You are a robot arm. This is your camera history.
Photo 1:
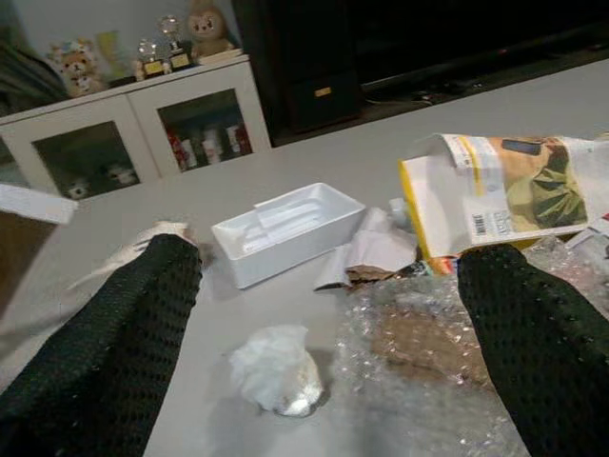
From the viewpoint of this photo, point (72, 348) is 5.9 centimetres away.
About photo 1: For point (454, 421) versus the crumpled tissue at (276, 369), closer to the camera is point (454, 421).
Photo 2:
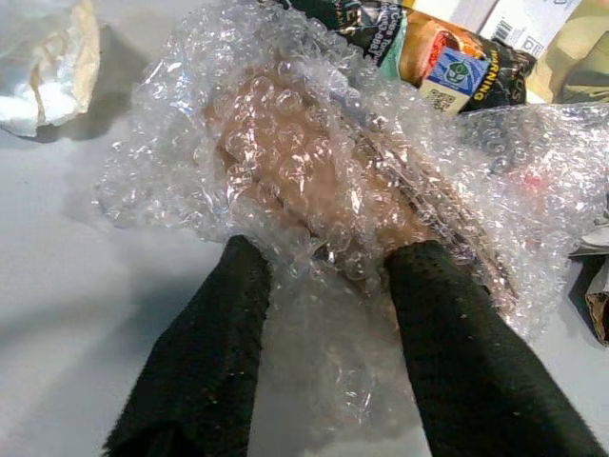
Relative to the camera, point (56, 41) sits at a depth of 10.0 centimetres.
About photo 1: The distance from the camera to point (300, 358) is 22.3 centimetres.
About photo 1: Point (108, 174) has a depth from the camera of 113.2 centimetres.
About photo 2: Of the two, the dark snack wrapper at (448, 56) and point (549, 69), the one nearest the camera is the dark snack wrapper at (448, 56).
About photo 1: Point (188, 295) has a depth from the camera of 9.1 centimetres.
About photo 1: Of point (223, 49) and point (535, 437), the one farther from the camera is point (223, 49).
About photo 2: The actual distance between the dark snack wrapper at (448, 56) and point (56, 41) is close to 11.9 centimetres.
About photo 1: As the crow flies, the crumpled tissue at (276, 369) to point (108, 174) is 109.6 centimetres.
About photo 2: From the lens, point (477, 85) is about 13.6 centimetres away.
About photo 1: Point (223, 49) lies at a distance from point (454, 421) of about 123.7 centimetres.
